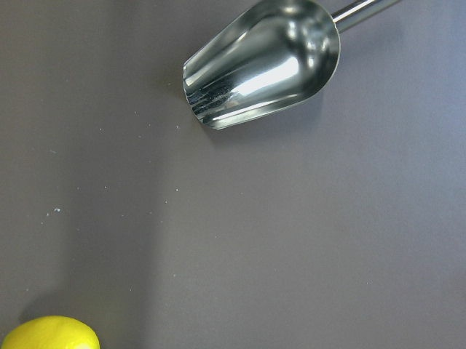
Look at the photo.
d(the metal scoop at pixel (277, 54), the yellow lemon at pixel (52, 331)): 33.1 cm.
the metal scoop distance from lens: 31.0 cm.
